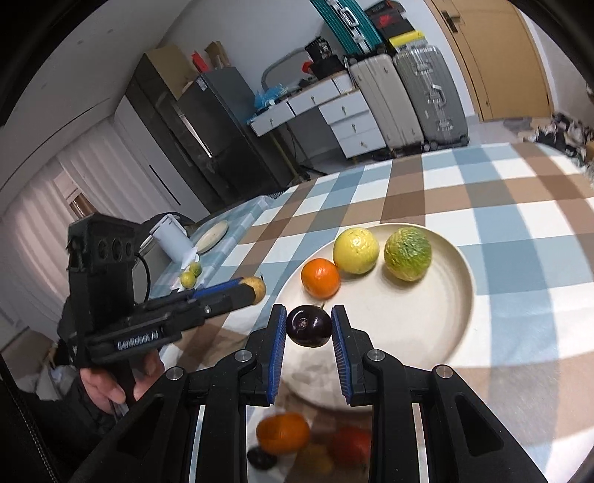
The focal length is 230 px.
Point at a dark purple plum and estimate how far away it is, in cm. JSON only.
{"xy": [309, 327], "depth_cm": 10.7}
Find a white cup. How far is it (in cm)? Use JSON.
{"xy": [173, 238], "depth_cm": 100.7}
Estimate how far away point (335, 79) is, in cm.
127.5
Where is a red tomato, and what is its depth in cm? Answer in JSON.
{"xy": [351, 444], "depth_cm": 10.8}
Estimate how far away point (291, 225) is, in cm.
43.4
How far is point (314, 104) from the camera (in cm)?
145.6
